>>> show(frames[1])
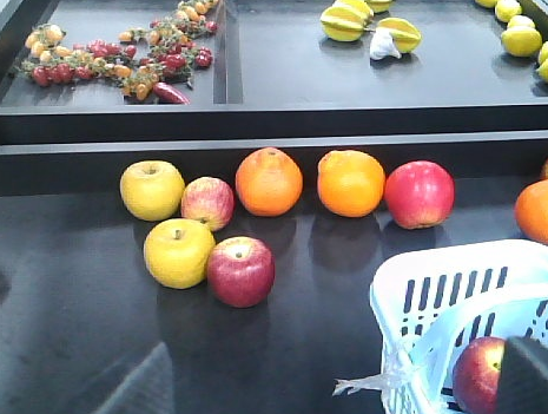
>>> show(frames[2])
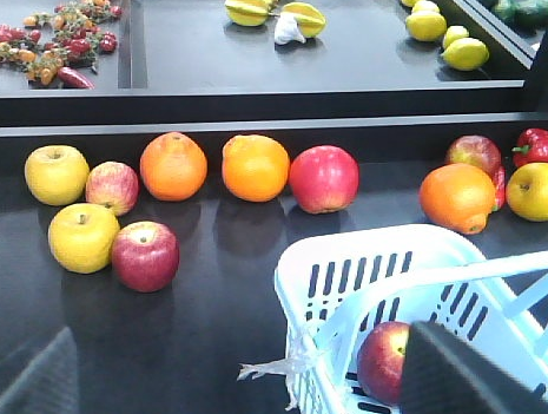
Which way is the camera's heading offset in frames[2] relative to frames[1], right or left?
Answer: right
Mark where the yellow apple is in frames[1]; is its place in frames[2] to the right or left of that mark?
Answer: left
